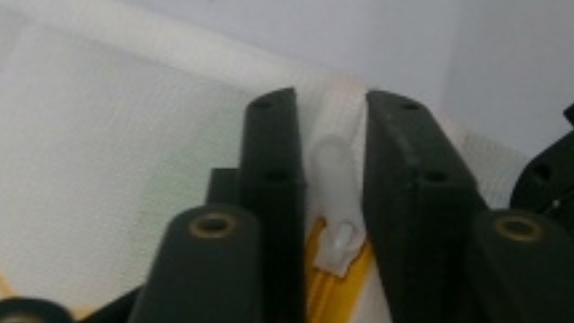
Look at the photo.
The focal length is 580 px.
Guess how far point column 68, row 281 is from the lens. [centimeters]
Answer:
I'd say 10.2 centimeters.
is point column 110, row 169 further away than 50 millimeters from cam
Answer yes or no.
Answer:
Yes
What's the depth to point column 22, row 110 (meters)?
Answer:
0.113 meters from the camera.
